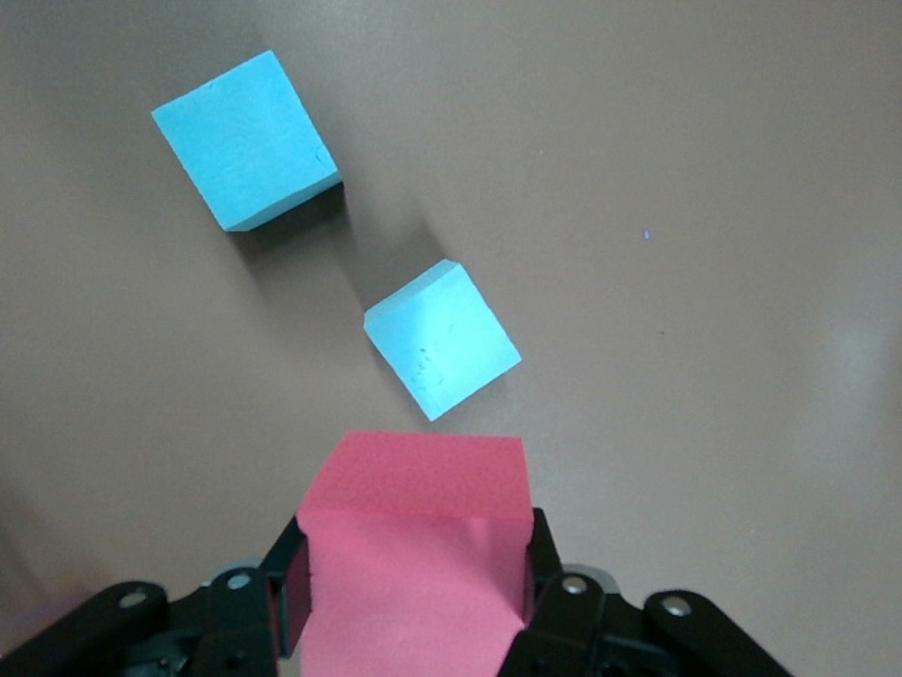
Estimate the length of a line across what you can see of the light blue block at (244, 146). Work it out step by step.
True size ≈ 6.0 cm
Opposite edges: (190, 177), (307, 113)
Size in pixels = √((307 − 190)² + (177 − 113)²) = 133 px
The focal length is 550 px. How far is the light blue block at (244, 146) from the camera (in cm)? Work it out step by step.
Depth = focal length × true size ÷ size in pixels = 550 × 6.0 ÷ 133 = 24.8 cm
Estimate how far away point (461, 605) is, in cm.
13.6
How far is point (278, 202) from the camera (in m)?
0.259
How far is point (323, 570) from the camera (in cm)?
13.7
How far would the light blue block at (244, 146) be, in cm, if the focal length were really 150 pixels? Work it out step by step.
Depth = focal length × true size ÷ size in pixels = 150 × 6.0 ÷ 133 = 6.8 cm
